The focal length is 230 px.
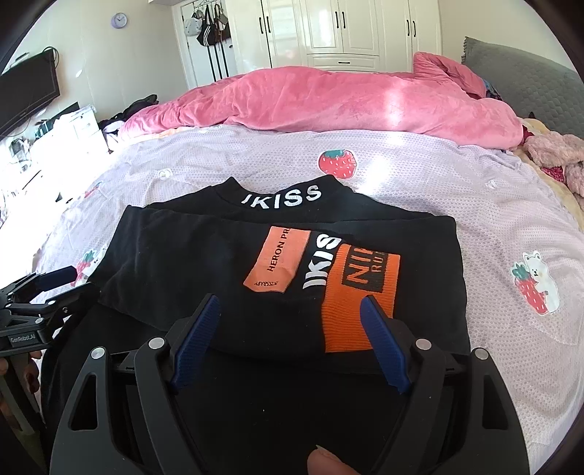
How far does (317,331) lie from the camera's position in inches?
5.43

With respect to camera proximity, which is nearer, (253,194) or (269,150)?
(253,194)

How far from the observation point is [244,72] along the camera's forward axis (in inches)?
79.28

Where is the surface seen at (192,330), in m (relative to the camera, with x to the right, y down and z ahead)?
(-0.039, 0.036, 0.078)

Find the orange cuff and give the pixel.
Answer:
(360,296)

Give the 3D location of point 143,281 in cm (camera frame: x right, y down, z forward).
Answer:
(-13.9, 3.9, 17.7)

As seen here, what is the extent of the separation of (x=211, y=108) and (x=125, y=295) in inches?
22.96

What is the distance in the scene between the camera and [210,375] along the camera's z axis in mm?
131

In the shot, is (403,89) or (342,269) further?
(403,89)

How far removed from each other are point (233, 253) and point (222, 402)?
0.429 feet

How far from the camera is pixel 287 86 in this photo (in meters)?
0.413

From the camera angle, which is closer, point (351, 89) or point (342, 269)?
point (342, 269)

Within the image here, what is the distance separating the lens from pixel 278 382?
0.126 meters

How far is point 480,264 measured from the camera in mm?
169

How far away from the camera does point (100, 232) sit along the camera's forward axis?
0.915ft

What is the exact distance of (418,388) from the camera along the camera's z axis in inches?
1.80

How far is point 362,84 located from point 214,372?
498mm

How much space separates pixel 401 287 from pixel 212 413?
16.7 centimetres
